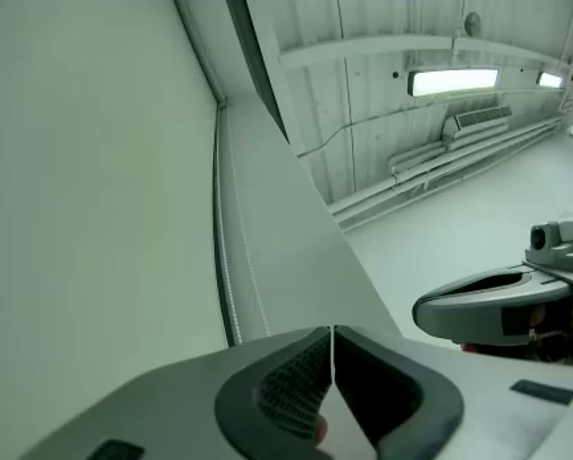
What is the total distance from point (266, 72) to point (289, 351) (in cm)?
150.0

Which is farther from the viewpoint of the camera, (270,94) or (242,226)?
(270,94)

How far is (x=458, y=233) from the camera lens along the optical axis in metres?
1.76

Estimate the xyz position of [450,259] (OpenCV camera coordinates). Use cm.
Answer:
(177.3, 32.8, 170.6)

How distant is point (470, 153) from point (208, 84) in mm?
2720

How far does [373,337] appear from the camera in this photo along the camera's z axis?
3.28 inches

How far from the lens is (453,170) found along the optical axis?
177.5cm

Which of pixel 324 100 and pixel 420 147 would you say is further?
pixel 420 147

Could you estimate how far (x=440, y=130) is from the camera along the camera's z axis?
1.79 meters

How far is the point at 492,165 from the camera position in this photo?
179.2cm

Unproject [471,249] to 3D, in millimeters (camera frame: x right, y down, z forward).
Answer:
(2051, 229, 1633)

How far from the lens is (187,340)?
0.672ft

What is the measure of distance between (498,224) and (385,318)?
2.73 metres

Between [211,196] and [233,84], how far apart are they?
80.6cm

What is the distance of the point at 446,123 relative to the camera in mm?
1706

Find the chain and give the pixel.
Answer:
(224, 235)

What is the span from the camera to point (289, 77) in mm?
1227

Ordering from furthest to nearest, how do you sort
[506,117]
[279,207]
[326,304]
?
[506,117]
[279,207]
[326,304]
